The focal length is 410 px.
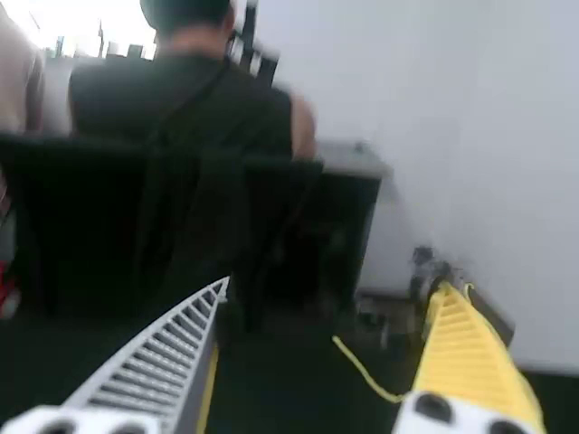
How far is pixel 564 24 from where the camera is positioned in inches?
37.52

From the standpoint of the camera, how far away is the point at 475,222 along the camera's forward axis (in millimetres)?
1258

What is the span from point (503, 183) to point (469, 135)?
9.86 inches

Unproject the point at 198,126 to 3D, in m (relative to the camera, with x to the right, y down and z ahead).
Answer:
(-0.131, -0.138, 0.670)

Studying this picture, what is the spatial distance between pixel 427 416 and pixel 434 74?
5.111 feet

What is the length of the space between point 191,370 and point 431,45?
1580mm

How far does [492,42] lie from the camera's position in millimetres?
1249

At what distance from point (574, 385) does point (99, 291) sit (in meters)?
0.66

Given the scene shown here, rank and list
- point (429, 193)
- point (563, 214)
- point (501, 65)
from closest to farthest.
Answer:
point (563, 214) < point (501, 65) < point (429, 193)

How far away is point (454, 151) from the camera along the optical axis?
4.677ft

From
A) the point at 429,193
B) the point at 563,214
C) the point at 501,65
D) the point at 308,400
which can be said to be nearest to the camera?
the point at 308,400

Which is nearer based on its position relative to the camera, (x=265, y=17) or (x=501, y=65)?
(x=501, y=65)

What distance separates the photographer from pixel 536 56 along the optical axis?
3.445ft

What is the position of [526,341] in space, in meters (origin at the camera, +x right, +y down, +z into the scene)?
(0.602, 0.317, 1.003)

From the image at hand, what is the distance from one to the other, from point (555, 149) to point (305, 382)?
864 mm

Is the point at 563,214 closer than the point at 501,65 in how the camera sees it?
Yes

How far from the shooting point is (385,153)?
157.9cm

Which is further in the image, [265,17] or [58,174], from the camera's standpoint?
[265,17]

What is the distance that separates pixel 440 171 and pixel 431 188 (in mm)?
67

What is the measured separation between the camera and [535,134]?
1.03 meters

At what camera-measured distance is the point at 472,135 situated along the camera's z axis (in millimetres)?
1313

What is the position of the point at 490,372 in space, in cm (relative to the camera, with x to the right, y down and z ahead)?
(4.4, 3.4, 8.5)

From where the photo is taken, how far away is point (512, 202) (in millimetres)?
1097
